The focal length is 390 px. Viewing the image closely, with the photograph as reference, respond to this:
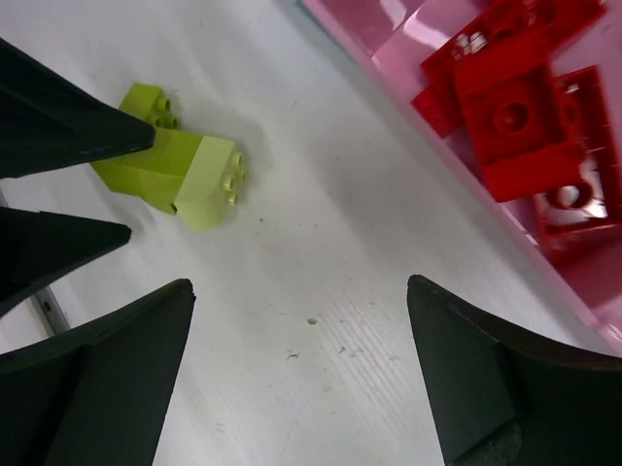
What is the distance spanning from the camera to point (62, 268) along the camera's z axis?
0.770ft

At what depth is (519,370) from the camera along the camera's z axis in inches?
2.69

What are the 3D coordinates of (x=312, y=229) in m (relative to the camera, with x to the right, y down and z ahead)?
(0.000, -0.004, 0.229)

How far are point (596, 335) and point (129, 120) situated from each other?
247 mm

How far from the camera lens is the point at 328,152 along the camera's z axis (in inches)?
8.67

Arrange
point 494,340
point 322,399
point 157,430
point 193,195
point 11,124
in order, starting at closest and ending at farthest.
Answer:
point 494,340
point 157,430
point 11,124
point 193,195
point 322,399

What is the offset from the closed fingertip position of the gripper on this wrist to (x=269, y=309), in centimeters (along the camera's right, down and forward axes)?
(-2.3, 2.8, 9.7)

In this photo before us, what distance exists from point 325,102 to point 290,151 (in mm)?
35

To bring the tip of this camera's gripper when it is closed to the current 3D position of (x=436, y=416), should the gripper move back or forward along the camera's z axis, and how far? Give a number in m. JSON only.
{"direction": "back", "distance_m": 0.034}

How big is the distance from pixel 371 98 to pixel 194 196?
108 millimetres

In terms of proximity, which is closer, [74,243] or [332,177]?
[332,177]

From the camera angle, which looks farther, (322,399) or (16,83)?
(322,399)

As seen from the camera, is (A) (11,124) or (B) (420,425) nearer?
(A) (11,124)

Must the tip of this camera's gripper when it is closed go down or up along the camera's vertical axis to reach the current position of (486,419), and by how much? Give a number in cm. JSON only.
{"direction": "down", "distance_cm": 2.0}

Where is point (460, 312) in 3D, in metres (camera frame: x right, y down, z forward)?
(0.039, 0.020, 0.102)

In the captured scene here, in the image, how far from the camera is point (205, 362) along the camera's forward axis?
27.3 cm

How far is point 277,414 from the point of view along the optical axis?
25.2 centimetres

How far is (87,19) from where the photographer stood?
289 mm

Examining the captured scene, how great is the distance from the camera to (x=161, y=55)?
263mm

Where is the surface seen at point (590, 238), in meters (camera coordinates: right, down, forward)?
(0.115, 0.001, 0.157)

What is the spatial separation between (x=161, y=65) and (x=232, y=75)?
61mm

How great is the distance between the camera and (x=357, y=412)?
0.750 feet

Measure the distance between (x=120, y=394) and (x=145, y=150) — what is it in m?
0.156

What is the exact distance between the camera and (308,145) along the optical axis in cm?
22.5

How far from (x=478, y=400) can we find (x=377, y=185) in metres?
0.141

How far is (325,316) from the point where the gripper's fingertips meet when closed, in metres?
0.088

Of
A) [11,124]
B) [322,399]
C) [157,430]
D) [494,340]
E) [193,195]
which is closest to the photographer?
[494,340]
